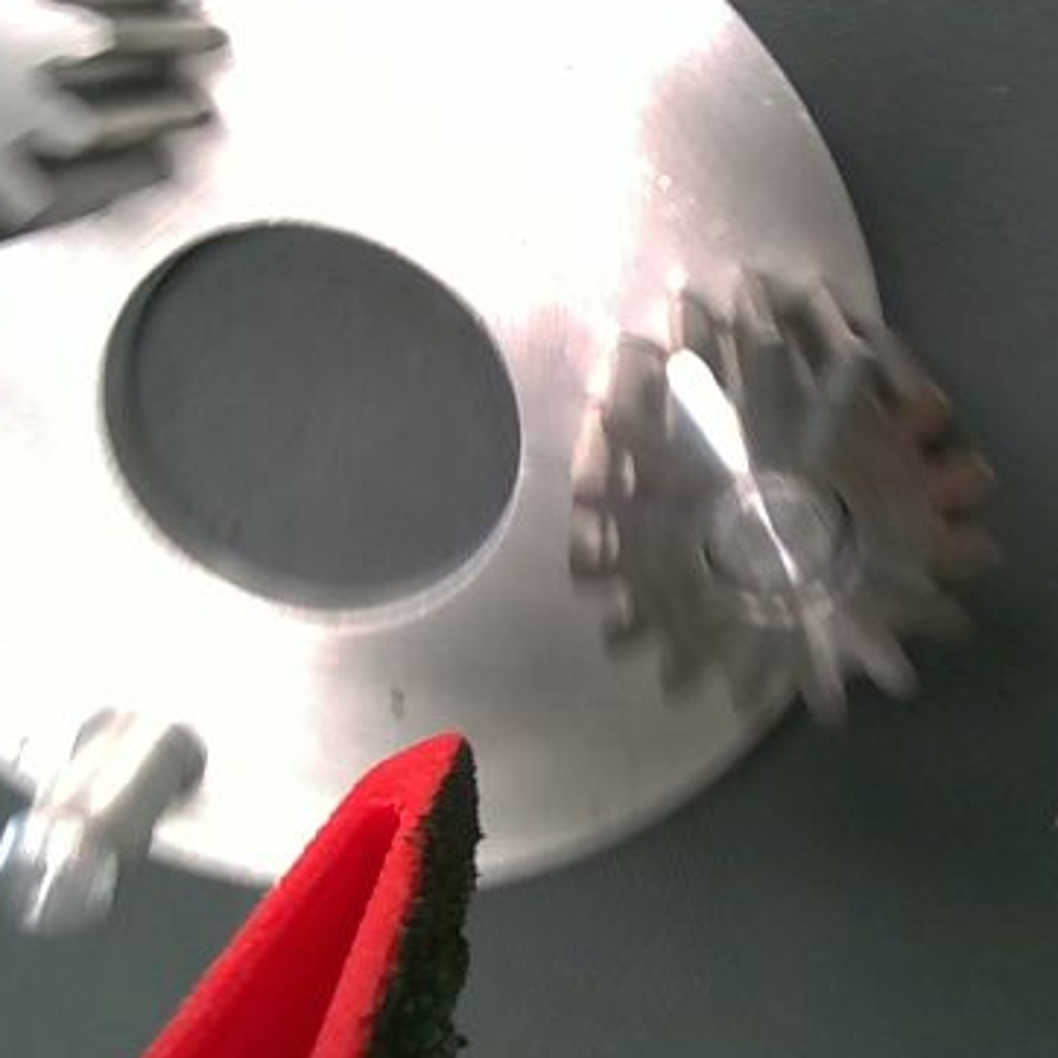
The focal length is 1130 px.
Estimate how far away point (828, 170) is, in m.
0.13
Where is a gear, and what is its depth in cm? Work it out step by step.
Pixel: (778, 492)
Edge pixels: (730, 686), (844, 317)
Apparent size = √((844 − 730)² + (686 − 317)²) = 386 px
Real size ≈ 3.9 cm
Distance = focal length × real size ÷ apparent size = 1130 × 3.9 ÷ 386 = 11.4 cm
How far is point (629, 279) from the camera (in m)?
0.13
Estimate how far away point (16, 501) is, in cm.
14.1
